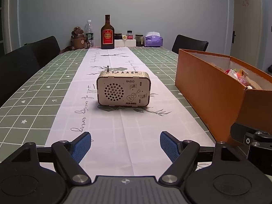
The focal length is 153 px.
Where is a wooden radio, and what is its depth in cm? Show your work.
Position in the image: (123, 90)
Edges: (96, 85), (150, 88)
Apparent size = sqrt((150 - 96)**2 + (88 - 85)**2) = 54 px
Actual size ~ 11.6 cm
Distance = focal length * actual size / apparent size = 153 * 11.6 / 54 = 32.9 cm
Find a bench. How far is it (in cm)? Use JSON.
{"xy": [4, 75], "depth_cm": 38.8}
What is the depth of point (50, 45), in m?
0.86
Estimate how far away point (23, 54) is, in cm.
54.4
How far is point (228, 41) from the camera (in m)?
1.31
